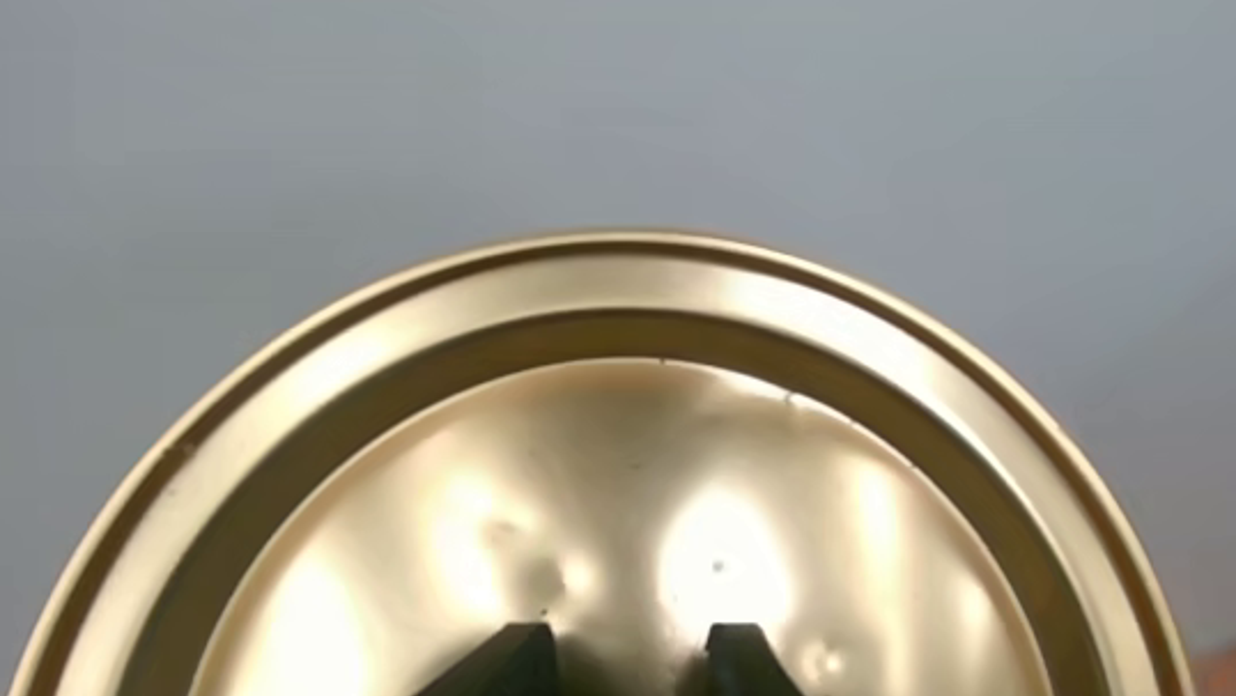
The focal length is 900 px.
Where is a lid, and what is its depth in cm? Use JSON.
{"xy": [637, 439], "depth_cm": 14.2}
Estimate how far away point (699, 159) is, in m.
0.288
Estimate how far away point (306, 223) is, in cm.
25.8
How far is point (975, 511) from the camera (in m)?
0.142
